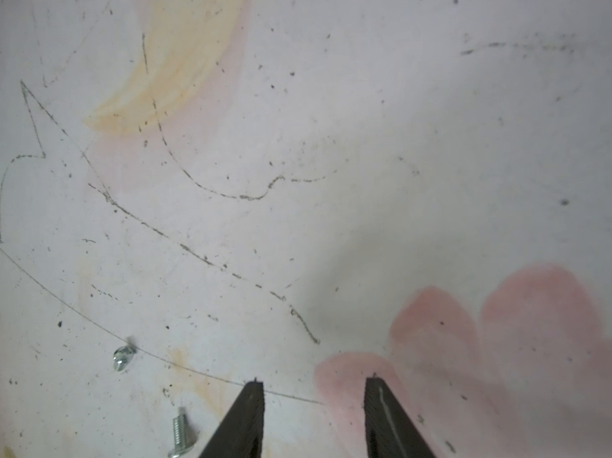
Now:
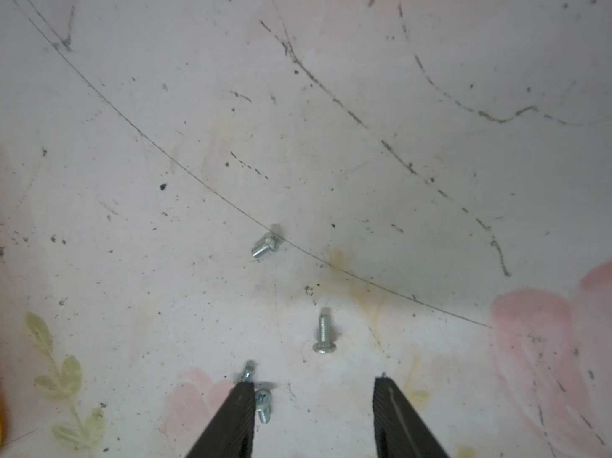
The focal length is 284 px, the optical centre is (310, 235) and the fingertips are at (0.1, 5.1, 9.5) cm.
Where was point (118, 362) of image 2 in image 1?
out of view
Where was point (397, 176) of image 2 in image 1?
[199, 270]
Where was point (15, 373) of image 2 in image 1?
out of view
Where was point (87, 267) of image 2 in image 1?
[30, 400]
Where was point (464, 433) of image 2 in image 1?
out of view
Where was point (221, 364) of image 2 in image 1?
out of view
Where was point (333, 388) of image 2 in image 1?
out of view
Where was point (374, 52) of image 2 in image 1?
[157, 178]
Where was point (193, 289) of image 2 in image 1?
[92, 407]
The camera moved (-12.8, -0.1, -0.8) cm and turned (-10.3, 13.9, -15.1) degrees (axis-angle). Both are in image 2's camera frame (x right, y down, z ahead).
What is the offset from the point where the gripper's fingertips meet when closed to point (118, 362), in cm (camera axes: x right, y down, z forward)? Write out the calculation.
Match in image 1: out of view, so can't triangulate
Depth ≈ 16.8 cm
Right of the camera ≈ -11.4 cm
Down from the camera ≈ 7.1 cm
Offset = (right, down, depth) - fingertips = (-11.4, 7.1, 16.8) - (0.1, 5.1, 9.5) = (-11.5, 2.0, 7.3) cm
Between the fingers? no
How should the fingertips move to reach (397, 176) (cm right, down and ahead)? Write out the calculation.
Match in image 1: (199, 270)
Lens distortion: small
Corrected for the turn = (199, 270) rotated by (10.3, -13.9, 15.1) degrees = (110, 176)
Parallax in x = 110 - 397 = -287 px
Pixels from centre = 110 - 310 = -200 px
Depth = (focal length × move right - pixels from centre × move ahead) / parallax = (284 × (-12.8) - (-200) × (-0.8)) / (-287) = (-3635.2 - 160) / (-287) = -3795.2 / (-287) = 13.2 cm
Right of the camera = (x - centre x) × depth / focal length = (397 - 310) × 13.2 / 284 = 4.0 cm
Down from the camera = (y - centre y) × depth / focal length = (176 - 235) × 13.2 / 284 = -2.7 cm
Offset = (right, down, depth) - fingertips = (4.0, -2.7, 13.2) - (0.1, 5.1, 9.5) = (3.9, -7.8, 3.7) cm
Between the fingers? no
